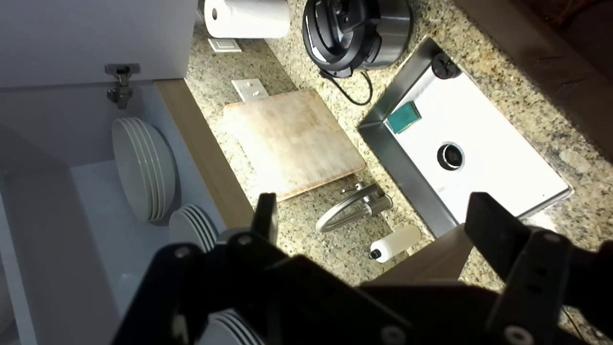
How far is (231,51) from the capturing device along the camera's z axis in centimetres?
136.4

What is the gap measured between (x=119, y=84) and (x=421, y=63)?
819mm

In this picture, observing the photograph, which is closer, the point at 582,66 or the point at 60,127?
the point at 60,127

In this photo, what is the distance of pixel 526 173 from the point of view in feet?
3.201

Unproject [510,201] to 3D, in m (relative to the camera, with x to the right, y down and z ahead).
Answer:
(0.591, 0.084, 1.030)

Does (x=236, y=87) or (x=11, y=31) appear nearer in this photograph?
(x=11, y=31)

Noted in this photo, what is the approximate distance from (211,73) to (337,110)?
469 mm

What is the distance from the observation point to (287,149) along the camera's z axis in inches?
44.43

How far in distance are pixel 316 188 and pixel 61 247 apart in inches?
27.11

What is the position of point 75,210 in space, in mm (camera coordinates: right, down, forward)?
(-534, 86, 807)

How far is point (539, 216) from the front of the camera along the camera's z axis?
0.832m

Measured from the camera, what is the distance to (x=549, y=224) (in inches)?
32.35

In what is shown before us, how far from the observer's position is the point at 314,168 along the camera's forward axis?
112.7cm

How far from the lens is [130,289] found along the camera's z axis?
764 mm

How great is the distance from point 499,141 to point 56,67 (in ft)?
3.516

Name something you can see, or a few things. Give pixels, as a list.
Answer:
- faucet (355, 206)

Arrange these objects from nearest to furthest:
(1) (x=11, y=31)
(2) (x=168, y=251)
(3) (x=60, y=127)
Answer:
(2) (x=168, y=251), (1) (x=11, y=31), (3) (x=60, y=127)

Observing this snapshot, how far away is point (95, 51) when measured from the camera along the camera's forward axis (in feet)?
2.059
